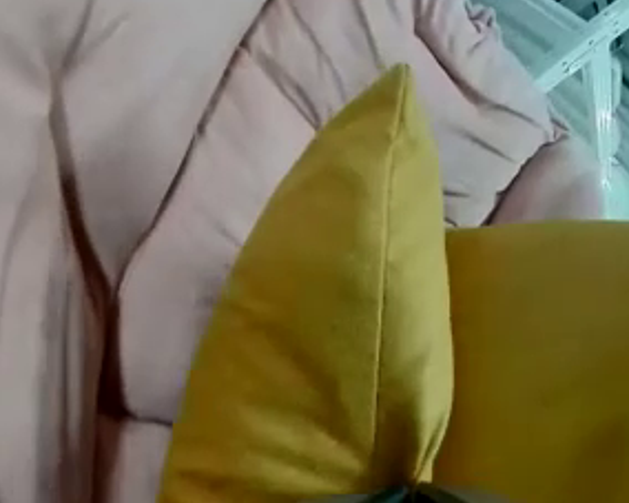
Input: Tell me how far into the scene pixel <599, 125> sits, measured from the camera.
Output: About 0.587 m
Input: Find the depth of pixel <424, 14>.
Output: About 0.272 m
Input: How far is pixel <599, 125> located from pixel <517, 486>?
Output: About 0.809 m
